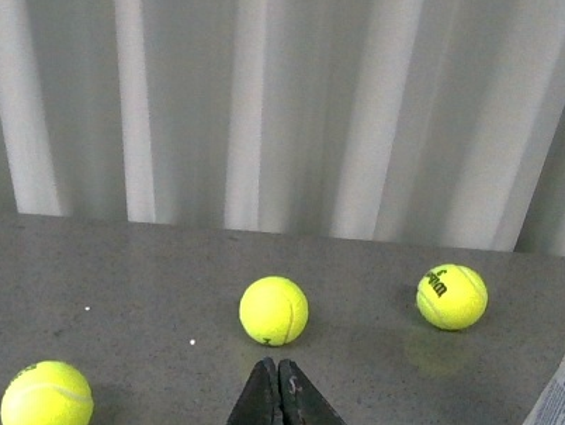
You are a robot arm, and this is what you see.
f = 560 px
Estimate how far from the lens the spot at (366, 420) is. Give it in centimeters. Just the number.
47.5
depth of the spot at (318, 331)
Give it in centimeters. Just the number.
58.2
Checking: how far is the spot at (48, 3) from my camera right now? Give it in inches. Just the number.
25.6
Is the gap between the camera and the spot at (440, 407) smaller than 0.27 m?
no
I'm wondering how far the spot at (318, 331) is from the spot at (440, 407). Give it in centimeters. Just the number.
14.0
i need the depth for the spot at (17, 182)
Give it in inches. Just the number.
29.1
